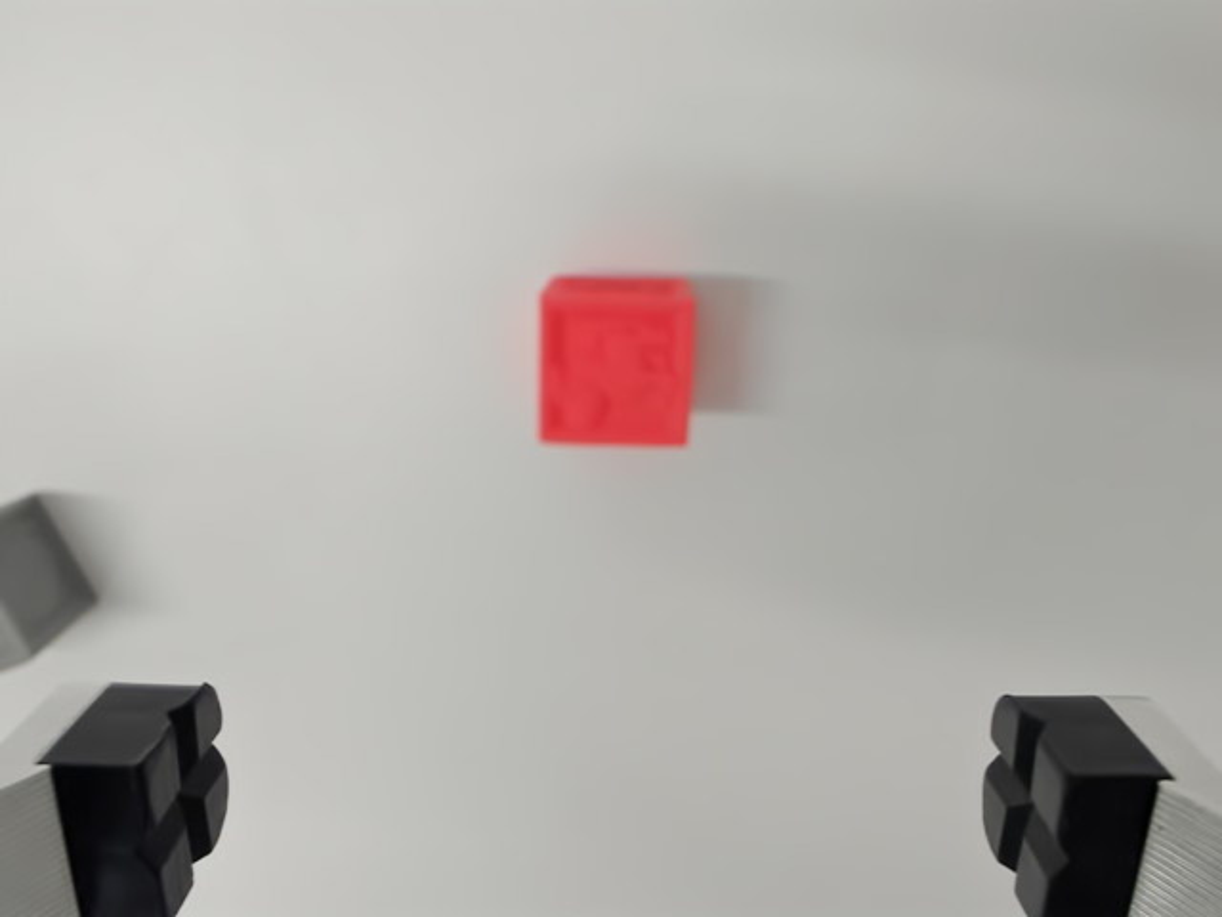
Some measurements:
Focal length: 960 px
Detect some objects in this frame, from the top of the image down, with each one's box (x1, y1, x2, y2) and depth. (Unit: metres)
1. red cube: [540, 277, 695, 445], 0.339 m
2. gray block: [0, 497, 95, 669], 0.391 m

